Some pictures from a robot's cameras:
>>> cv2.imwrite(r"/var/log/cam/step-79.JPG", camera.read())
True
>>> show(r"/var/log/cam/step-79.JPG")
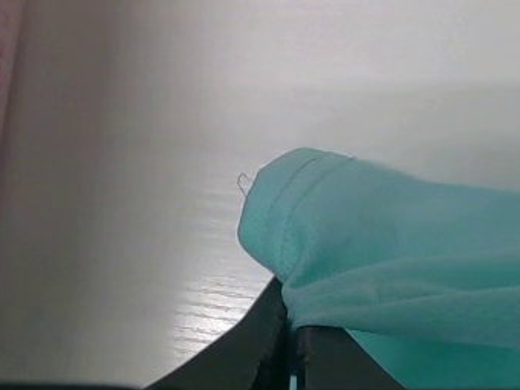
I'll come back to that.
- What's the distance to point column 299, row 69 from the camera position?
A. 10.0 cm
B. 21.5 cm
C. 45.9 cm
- B. 21.5 cm
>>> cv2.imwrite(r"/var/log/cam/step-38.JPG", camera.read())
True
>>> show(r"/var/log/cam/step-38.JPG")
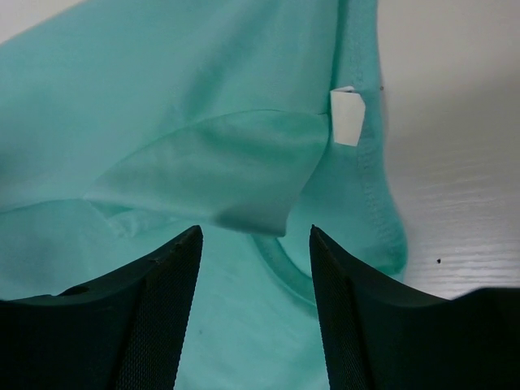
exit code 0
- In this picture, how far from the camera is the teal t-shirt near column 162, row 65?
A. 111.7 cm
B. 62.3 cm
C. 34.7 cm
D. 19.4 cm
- D. 19.4 cm
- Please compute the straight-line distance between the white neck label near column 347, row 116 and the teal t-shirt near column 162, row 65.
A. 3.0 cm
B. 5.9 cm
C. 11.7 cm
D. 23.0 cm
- C. 11.7 cm
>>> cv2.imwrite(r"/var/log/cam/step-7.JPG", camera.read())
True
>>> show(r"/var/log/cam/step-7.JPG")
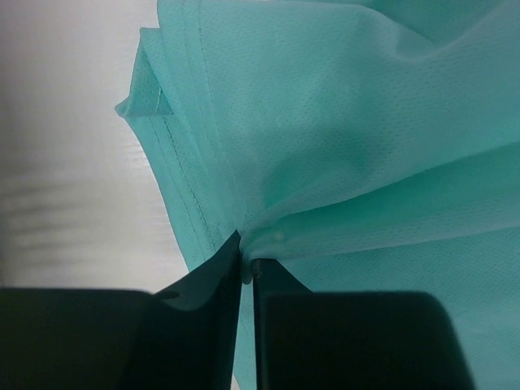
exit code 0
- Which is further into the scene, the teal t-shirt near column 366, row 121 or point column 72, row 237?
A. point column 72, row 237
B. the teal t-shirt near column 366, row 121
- A. point column 72, row 237
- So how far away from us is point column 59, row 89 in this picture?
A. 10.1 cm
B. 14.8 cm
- B. 14.8 cm
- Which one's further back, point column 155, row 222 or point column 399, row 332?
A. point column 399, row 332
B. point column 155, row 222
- B. point column 155, row 222
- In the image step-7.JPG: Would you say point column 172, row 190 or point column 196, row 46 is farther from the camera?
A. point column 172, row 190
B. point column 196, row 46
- A. point column 172, row 190
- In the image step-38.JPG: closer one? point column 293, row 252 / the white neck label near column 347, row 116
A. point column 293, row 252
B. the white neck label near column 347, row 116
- B. the white neck label near column 347, row 116
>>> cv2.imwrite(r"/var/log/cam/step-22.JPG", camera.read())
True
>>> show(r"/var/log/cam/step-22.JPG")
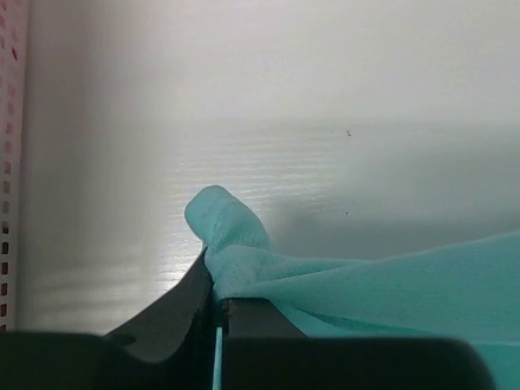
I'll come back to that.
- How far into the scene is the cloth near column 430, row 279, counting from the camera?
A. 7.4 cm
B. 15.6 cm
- B. 15.6 cm
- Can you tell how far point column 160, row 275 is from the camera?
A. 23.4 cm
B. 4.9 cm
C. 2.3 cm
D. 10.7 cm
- A. 23.4 cm
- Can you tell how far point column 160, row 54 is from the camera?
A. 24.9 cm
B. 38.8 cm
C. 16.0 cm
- A. 24.9 cm
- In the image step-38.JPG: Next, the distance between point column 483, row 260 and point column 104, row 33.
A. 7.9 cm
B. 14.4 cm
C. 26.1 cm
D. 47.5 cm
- C. 26.1 cm
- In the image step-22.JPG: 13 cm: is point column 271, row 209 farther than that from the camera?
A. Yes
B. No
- A. Yes
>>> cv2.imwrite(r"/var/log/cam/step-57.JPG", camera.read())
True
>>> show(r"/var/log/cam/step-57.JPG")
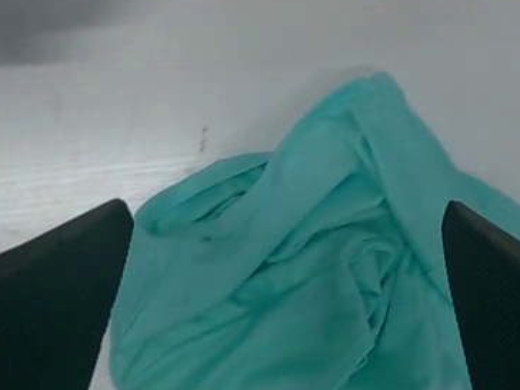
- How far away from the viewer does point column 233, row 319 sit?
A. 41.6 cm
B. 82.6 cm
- A. 41.6 cm
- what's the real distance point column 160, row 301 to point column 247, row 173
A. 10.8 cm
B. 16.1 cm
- A. 10.8 cm
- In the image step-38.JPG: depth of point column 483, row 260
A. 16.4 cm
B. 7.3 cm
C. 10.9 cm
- A. 16.4 cm
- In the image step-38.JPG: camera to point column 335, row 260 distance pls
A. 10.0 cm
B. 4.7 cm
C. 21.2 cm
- A. 10.0 cm
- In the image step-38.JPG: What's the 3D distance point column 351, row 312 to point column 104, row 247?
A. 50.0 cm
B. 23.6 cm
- B. 23.6 cm
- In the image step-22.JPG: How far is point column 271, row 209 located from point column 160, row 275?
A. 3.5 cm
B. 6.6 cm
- B. 6.6 cm
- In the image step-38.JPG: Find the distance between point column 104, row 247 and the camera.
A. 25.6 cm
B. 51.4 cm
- A. 25.6 cm
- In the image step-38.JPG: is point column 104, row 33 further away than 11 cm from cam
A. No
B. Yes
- B. Yes
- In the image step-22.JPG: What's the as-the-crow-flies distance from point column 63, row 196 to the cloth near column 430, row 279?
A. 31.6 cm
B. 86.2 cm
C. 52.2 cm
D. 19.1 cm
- D. 19.1 cm
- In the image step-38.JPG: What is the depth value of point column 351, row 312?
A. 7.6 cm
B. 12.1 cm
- A. 7.6 cm
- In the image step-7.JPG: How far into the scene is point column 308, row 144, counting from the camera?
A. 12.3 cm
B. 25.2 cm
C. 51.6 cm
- A. 12.3 cm
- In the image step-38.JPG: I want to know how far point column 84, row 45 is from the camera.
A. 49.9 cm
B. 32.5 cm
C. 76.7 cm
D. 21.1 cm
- D. 21.1 cm
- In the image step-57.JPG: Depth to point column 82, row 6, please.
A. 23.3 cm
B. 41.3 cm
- B. 41.3 cm
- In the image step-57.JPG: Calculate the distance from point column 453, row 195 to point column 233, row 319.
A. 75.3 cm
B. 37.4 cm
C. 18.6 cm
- C. 18.6 cm
